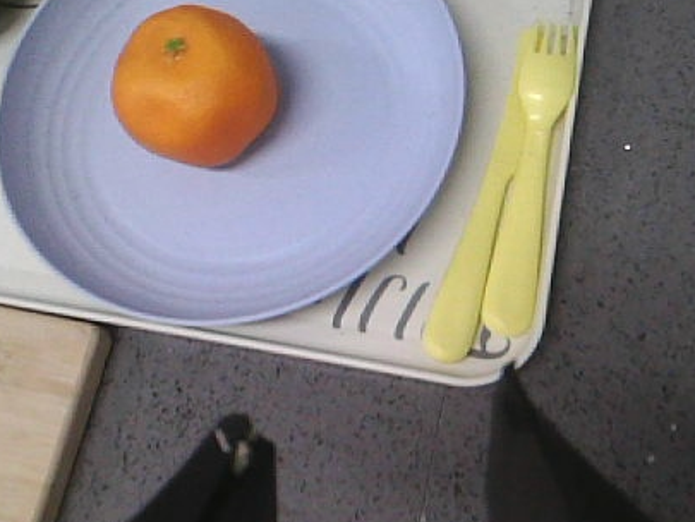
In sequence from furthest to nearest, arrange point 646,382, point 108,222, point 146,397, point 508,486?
1. point 108,222
2. point 146,397
3. point 646,382
4. point 508,486

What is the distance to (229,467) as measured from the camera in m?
0.10

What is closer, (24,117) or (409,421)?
(409,421)

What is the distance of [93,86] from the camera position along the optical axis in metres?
0.44

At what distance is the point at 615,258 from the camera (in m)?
0.38

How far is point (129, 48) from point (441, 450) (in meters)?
0.22

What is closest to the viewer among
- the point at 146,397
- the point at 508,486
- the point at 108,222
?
the point at 508,486

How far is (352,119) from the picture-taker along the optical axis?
0.41 meters

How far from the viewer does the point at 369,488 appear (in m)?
0.36

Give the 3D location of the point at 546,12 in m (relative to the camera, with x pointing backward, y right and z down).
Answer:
(-0.417, 0.099, -0.123)

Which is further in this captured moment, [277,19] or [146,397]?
[277,19]

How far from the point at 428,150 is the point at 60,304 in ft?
0.61

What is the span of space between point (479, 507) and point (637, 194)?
157 mm

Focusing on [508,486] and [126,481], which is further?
[126,481]

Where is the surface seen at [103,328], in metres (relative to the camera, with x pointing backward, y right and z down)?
(-0.392, -0.112, 0.031)

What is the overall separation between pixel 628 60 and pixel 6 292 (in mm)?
320

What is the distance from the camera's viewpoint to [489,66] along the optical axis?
41.2 cm

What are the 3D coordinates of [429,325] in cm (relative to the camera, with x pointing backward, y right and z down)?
(-37.0, 3.6, 2.8)

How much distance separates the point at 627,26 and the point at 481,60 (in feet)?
0.24

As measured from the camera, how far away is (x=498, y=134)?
0.40 meters

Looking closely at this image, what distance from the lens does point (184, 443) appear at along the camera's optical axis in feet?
1.24

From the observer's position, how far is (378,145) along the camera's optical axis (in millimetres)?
408

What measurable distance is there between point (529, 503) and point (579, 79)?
33.7cm
